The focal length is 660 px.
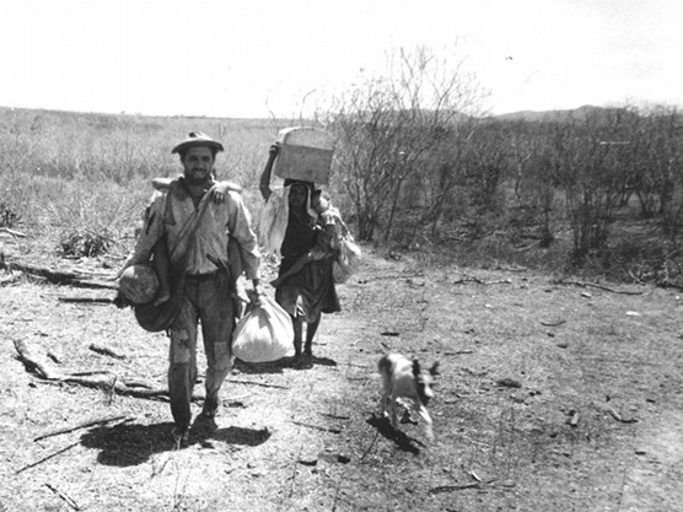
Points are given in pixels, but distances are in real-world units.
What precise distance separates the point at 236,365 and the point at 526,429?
8.98ft

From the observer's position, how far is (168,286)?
432 centimetres

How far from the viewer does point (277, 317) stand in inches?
175

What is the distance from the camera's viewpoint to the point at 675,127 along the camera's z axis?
1573cm

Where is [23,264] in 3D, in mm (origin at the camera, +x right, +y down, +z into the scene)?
(-4436, 120, 8947)

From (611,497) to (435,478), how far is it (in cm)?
111

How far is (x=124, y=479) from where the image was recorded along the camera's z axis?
3913 millimetres

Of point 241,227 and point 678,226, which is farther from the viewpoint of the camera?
point 678,226

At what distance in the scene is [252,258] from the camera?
4.57 meters

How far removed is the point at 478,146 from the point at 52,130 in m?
17.9

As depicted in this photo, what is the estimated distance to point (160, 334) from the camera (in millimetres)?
7103

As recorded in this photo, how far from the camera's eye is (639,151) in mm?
15154

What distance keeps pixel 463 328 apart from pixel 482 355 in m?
1.23

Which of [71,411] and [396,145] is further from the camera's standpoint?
[396,145]

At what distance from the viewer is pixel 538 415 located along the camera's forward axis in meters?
5.75

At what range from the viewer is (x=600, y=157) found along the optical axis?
1479 cm

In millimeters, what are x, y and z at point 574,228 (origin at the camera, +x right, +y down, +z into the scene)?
(5137, -601, 14941)

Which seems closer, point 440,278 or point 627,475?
point 627,475

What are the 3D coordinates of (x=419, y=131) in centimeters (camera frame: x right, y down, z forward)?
(185, -296, 1586)

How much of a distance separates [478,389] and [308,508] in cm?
287

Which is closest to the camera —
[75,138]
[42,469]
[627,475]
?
[42,469]

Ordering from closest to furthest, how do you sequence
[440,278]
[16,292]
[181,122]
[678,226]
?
[16,292], [440,278], [678,226], [181,122]

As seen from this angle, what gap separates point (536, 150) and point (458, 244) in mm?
4656
